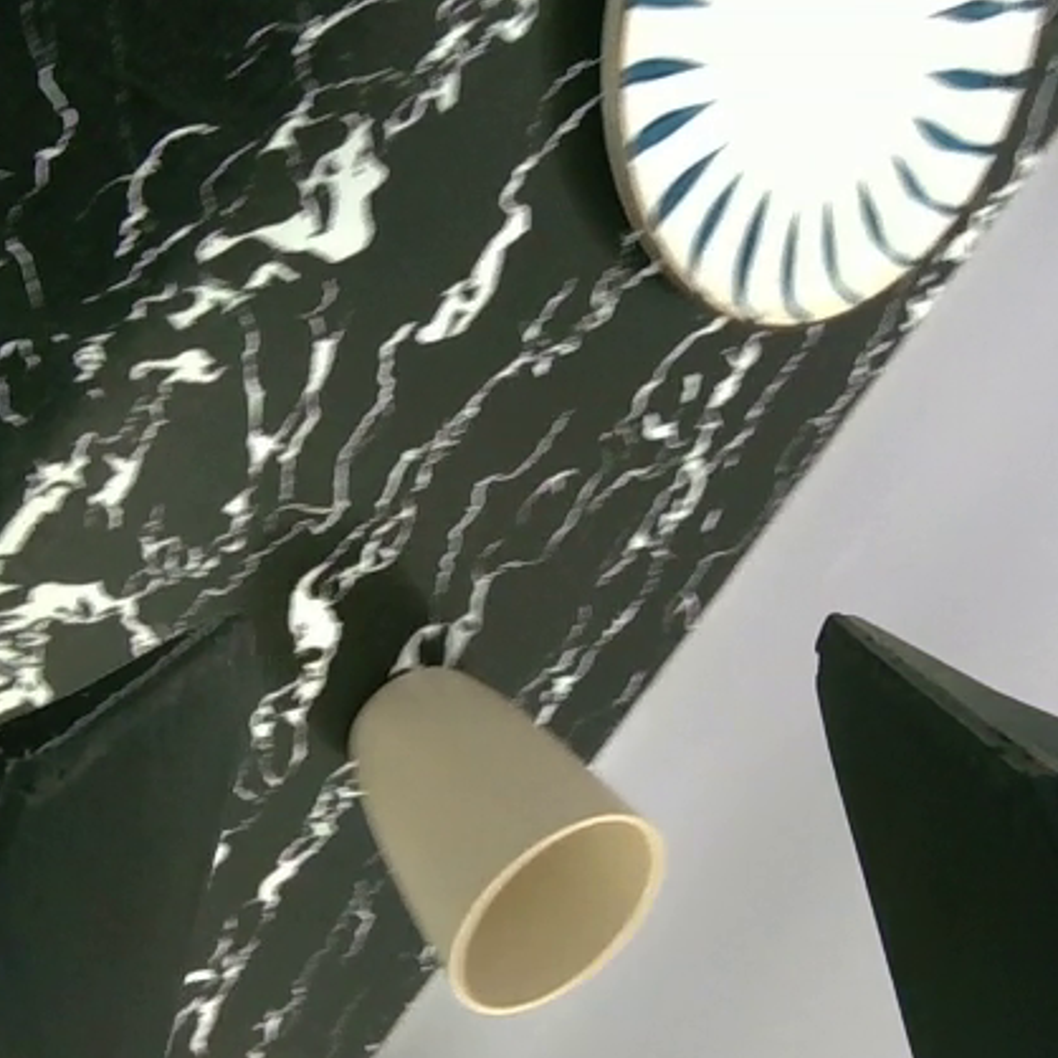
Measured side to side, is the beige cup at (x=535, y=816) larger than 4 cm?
Yep.
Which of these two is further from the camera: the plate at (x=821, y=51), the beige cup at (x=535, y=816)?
plate
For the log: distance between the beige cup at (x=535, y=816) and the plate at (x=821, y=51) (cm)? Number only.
27.6
